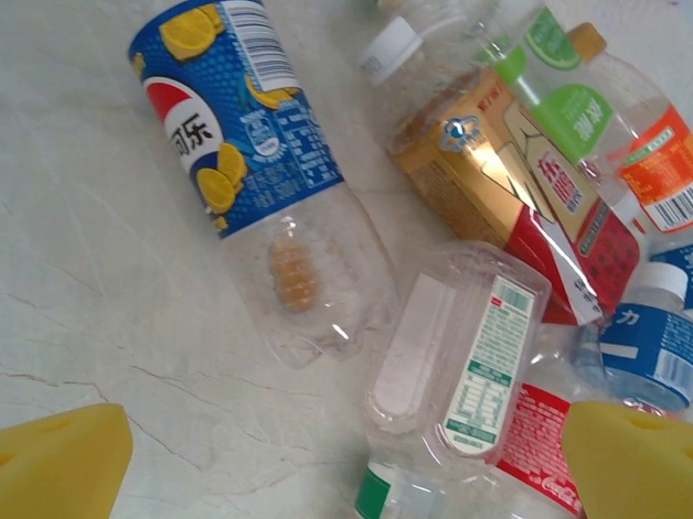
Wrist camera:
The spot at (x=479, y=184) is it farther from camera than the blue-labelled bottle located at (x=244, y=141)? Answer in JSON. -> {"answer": true}
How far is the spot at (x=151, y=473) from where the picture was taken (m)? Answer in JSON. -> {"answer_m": 0.180}
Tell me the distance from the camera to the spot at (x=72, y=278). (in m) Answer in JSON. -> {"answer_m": 0.173}
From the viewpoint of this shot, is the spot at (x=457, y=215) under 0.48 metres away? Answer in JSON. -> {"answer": true}
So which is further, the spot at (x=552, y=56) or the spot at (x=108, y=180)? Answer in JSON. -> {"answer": "spot at (x=552, y=56)"}
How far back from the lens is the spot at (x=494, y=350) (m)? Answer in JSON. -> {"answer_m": 0.190}
